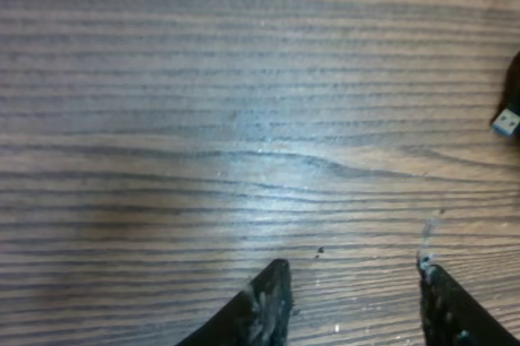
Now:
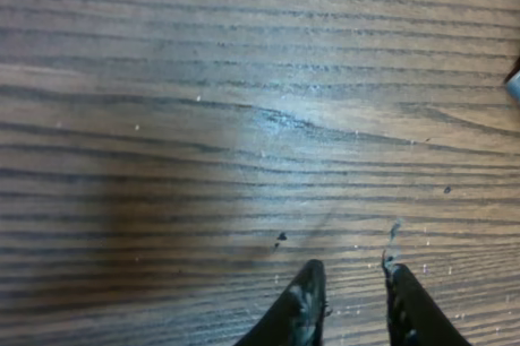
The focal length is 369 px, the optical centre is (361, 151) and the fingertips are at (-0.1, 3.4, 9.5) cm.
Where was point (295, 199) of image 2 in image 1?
[329, 222]
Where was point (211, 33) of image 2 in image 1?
[268, 103]
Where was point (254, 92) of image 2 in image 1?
[297, 144]
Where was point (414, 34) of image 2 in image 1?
[411, 94]
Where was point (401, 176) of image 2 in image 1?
[406, 202]
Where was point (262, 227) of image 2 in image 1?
[304, 244]
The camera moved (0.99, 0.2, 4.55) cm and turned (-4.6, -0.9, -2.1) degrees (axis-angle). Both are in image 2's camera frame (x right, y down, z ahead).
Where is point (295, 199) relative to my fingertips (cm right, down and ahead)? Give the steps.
Match in image 1: (329, 222)
Lens distortion: small
Without the rotation = (329, 222) rotated by (4.6, 0.9, 2.1) degrees = (333, 191)
Disparity in x = 333 - 295 = 38 px
Pixels from centre = 333 - 361 = -28 px
Depth = (focal length · move right - pixels from centre · move ahead) / disparity = (369 · 0.99 - (-28) · 4.55) / 38 = (365.31 - (-127.4)) / 38 = 492.71 / 38 = 13.0 cm
Right of the camera = (x - centre x) · depth / focal length = (295 - 361) · 13.0 / 369 = -2.3 cm
Down from the camera = (y - centre y) · depth / focal length = (199 - 151) · 13.0 / 369 = 1.7 cm
From the fingertips = (right, down, depth) - fingertips = (-2.3, 1.7, 13.0) - (-0.1, 3.4, 9.5) = (-2.2, -1.7, 3.5) cm
Between the fingers? no
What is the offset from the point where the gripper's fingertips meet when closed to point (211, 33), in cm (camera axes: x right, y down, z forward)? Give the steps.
Match in image 1: (268, 103)
Lens distortion: small
Without the rotation = (268, 103) rotated by (4.6, 0.9, 2.1) degrees = (275, 69)
Disparity in x = 275 - 211 = 64 px
Pixels from centre = 275 - 361 = -86 px
Depth = (focal length · move right - pixels from centre · move ahead) / disparity = (369 · 0.99 - (-86) · 4.55) / 64 = (365.31 - (-391.3)) / 64 = 756.61 / 64 = 11.8 cm
Right of the camera = (x - centre x) · depth / focal length = (211 - 361) · 11.8 / 369 = -4.8 cm
Down from the camera = (y - centre y) · depth / focal length = (33 - 151) · 11.8 / 369 = -3.8 cm
From the fingertips = (right, down, depth) - fingertips = (-4.8, -3.8, 11.8) - (-0.1, 3.4, 9.5) = (-4.7, -7.2, 2.3) cm
Between the fingers? no
